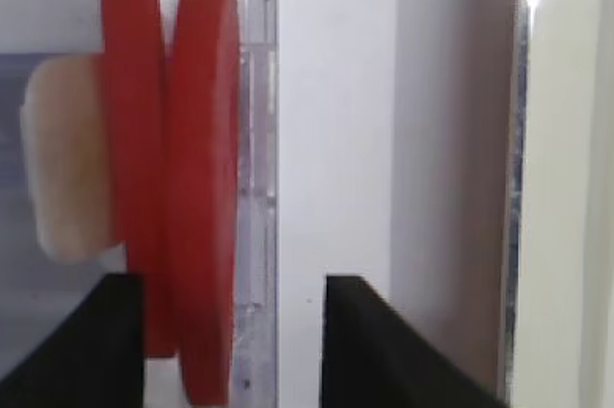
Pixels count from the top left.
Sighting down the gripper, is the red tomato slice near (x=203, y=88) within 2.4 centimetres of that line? no
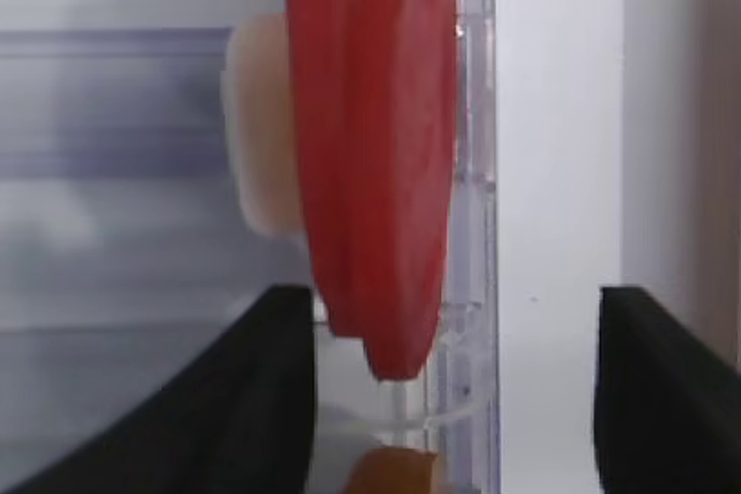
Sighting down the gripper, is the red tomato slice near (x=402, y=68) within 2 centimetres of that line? no
